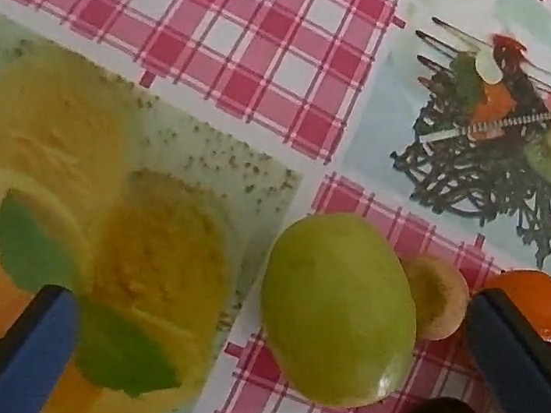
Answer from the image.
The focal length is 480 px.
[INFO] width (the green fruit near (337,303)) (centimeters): 3.7
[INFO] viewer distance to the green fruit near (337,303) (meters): 0.107
